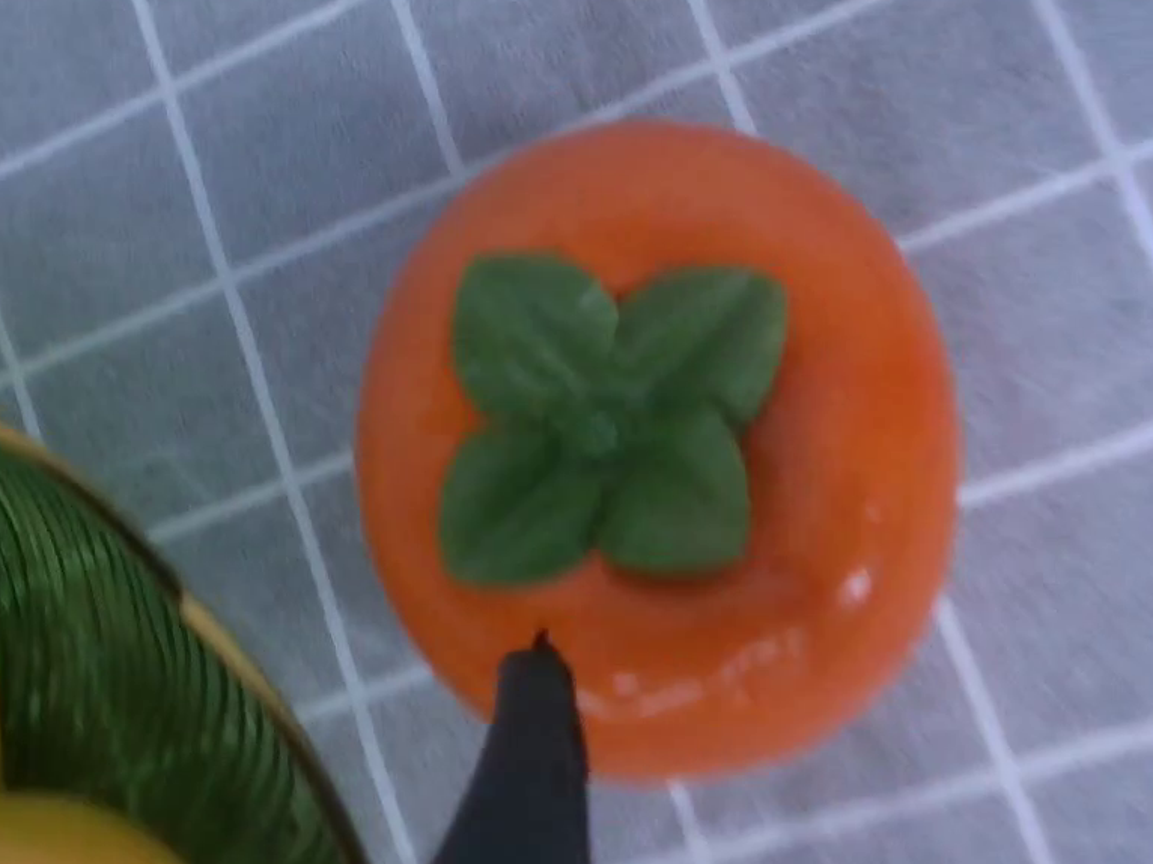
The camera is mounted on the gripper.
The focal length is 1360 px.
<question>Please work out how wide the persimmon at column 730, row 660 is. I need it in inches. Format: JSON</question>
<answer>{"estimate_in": 3.3}</answer>
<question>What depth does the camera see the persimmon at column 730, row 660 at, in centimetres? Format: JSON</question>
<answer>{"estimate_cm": 18.0}</answer>
